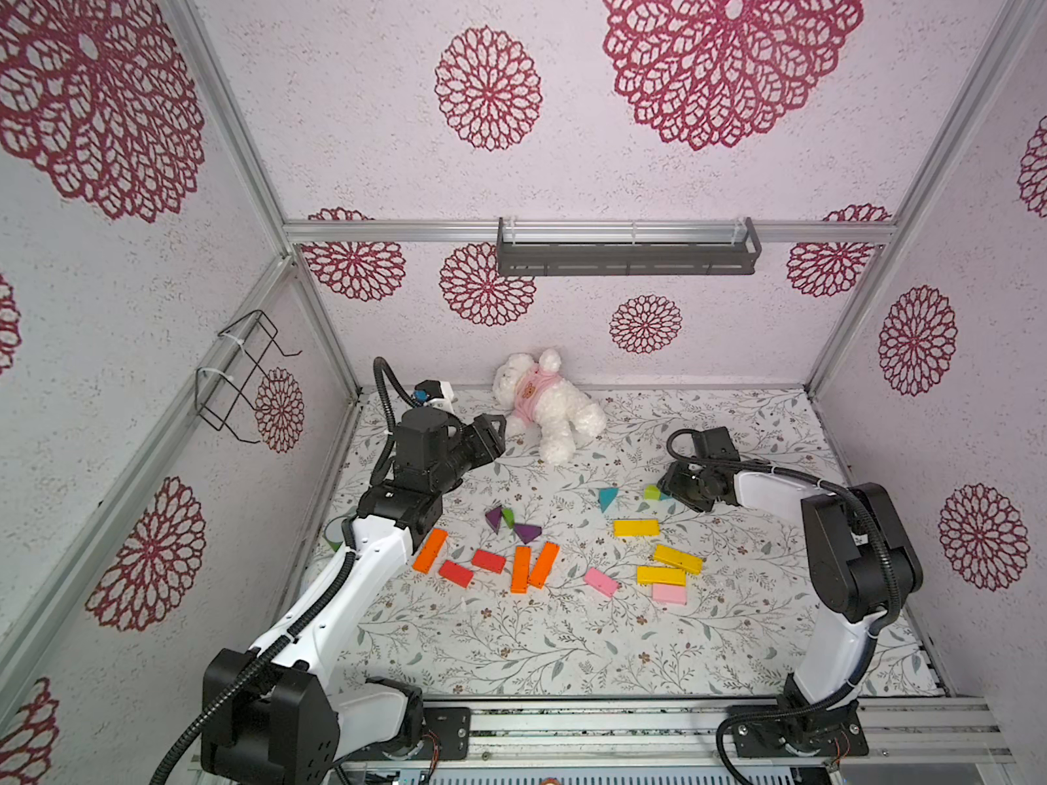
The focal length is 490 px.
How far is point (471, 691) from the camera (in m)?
0.80
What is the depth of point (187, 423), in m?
0.69
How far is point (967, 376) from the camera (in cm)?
82.1
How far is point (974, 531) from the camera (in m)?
0.81
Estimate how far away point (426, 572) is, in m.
0.93
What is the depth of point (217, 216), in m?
0.80
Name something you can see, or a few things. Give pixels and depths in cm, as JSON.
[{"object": "left teal triangle block", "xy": [607, 494], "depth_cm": 103.1}, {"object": "right purple triangle block", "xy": [526, 532], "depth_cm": 97.2}, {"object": "lower yellow long block", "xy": [644, 574], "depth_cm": 91.8}, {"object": "magenta pink block", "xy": [596, 579], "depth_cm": 91.3}, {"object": "white teddy bear pink shirt", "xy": [534, 393], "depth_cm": 111.2}]
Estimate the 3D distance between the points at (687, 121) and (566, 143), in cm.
20.6
